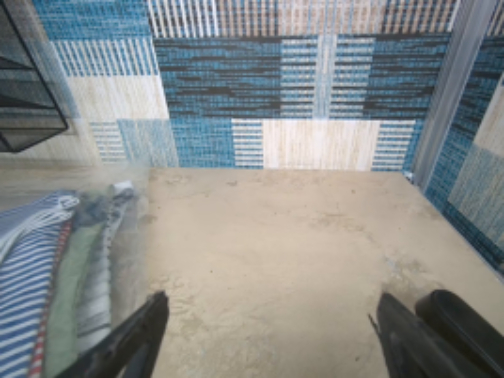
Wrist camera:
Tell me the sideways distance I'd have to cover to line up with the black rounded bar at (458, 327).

Measured sideways from the fingers, the position of the black rounded bar at (458, 327) is 13.1cm right.

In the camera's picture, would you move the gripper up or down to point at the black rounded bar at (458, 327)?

In the camera picture, the jaws need to travel toward the black rounded bar at (458, 327) by going down.

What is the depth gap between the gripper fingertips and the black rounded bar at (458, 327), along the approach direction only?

The forward offset of the black rounded bar at (458, 327) from the gripper's fingertips along the gripper's pointing direction is 3.2cm.

